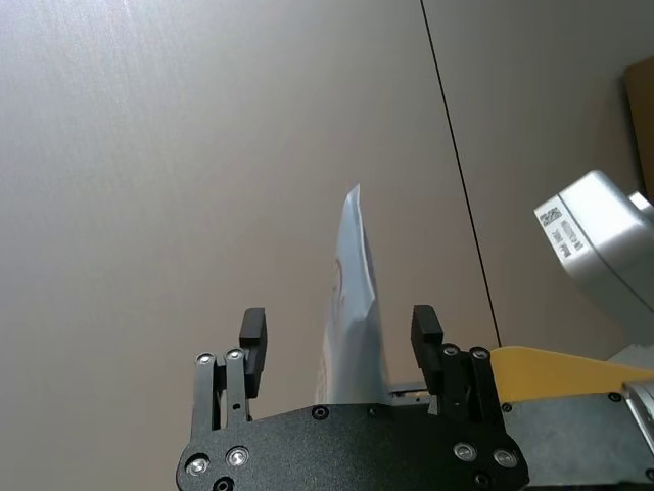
Query: is the surface at [68, 240] closer than 25 cm to the camera
Answer in JSON.
Result: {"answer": false}
Query: What is the depth value of the surface at [518, 363] (centimeters)? Answer in JSON.
Result: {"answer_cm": 59.1}
Query: how far away is the surface at [450, 31] from the camera in this shot
(in centimeters) Answer in JSON.
Result: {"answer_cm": 58.4}
Query: whether the surface at [379, 59] is farther from the viewer than the surface at [172, 42]
Answer in JSON.
Result: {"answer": true}
Query: Checking: how far is the surface at [625, 150] from my camera right now (centimeters)? Answer in JSON.
Result: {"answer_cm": 76.8}
Query: At what distance from the camera does the surface at [389, 350] appear (centimeters)? Answer in JSON.
Result: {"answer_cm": 52.7}
Query: Measure how far the surface at [172, 42] and the surface at [450, 31] are from each other. (in centimeters) Answer in JSON.
Result: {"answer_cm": 39.4}
